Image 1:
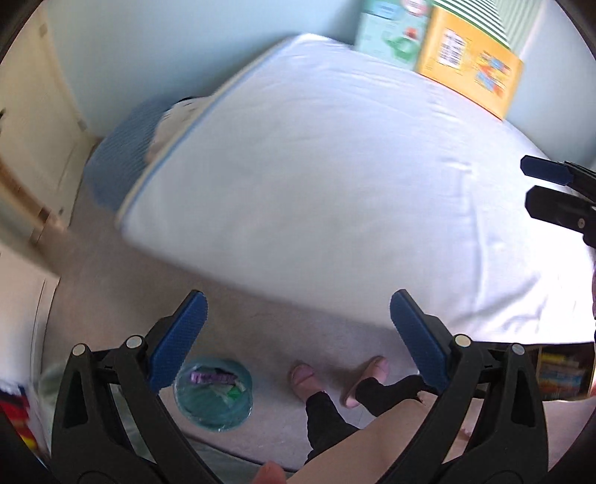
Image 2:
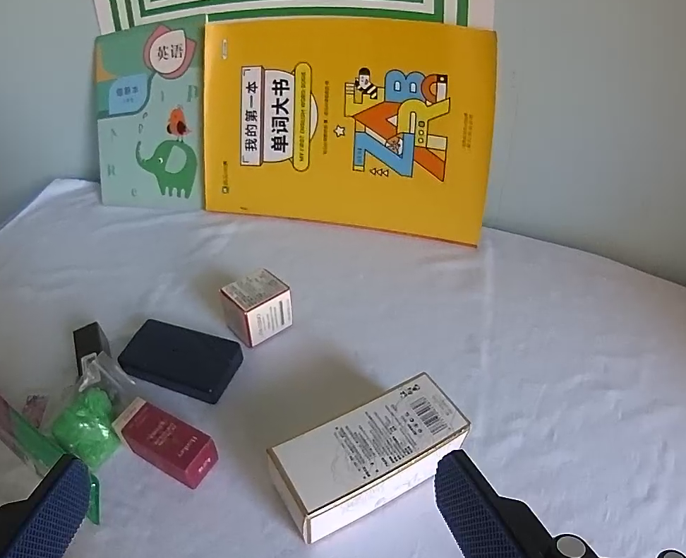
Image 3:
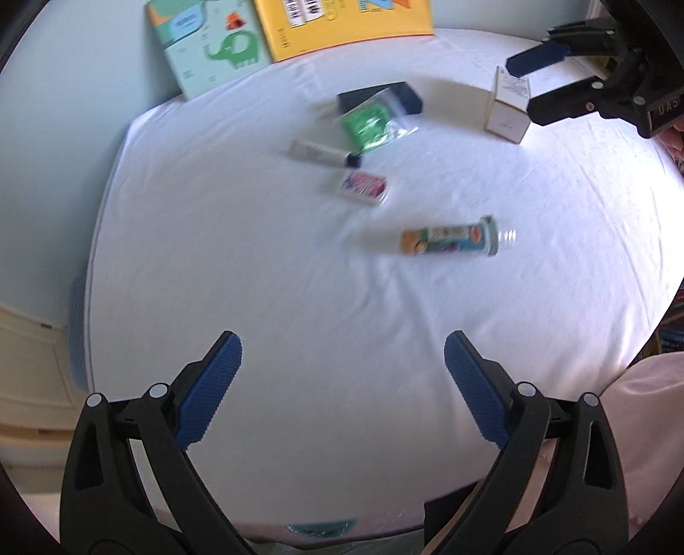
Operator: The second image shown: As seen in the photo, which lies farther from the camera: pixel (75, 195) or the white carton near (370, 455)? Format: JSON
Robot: {"result": "pixel (75, 195)"}
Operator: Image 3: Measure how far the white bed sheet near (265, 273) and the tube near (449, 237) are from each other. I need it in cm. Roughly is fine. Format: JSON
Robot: {"result_cm": 15}
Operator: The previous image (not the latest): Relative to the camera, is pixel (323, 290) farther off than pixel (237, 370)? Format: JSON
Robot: {"result": true}
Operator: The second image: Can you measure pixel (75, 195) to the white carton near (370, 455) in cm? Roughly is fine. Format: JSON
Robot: {"result_cm": 62}
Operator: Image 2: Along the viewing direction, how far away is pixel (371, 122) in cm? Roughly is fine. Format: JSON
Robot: {"result_cm": 45}
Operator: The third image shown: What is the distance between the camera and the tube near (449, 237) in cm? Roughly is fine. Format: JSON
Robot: {"result_cm": 18}
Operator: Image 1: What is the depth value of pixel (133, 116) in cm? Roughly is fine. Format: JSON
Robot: {"result_cm": 71}
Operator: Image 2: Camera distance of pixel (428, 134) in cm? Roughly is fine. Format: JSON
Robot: {"result_cm": 44}
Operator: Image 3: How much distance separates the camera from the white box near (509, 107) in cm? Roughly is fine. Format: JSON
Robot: {"result_cm": 20}
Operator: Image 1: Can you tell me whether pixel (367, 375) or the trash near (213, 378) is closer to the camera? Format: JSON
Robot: {"result": "trash near (213, 378)"}
